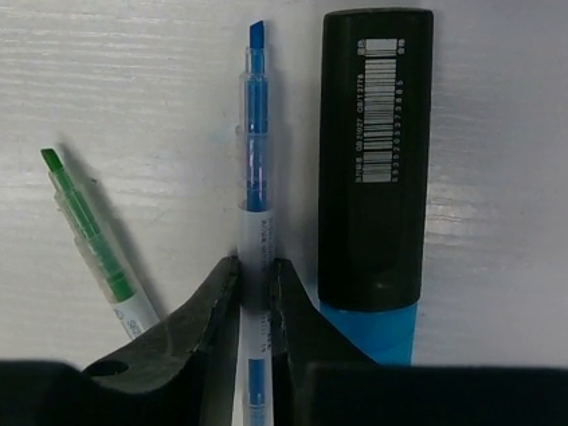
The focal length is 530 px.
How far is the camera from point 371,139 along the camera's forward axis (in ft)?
0.39

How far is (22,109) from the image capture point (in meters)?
0.13

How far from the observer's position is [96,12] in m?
0.12

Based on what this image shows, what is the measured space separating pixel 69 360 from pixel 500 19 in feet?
0.51

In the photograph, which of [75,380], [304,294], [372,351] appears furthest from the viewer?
[372,351]

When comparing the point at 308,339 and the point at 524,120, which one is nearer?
the point at 308,339

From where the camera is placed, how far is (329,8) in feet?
0.39

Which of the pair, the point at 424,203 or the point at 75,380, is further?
the point at 424,203

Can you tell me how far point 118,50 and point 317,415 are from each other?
110 millimetres

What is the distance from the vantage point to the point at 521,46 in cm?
12.3

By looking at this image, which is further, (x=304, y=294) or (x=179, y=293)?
(x=179, y=293)

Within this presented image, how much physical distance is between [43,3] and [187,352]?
0.09 meters

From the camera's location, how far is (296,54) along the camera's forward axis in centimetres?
12.3

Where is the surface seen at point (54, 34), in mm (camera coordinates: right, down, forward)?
(-53, -41, 120)

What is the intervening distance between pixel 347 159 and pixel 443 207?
0.119ft

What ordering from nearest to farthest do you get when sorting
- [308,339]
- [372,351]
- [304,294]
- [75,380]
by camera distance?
[75,380] → [308,339] → [304,294] → [372,351]

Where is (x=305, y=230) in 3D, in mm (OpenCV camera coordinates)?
(6, 5, 144)

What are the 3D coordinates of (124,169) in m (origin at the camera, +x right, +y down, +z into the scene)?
(-0.041, -0.011, 0.135)

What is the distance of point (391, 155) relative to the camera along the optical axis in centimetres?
12.1

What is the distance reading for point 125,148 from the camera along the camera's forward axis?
0.435 ft

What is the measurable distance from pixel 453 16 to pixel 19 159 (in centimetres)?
11.2

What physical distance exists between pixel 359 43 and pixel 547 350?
115 millimetres

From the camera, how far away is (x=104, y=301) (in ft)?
0.50
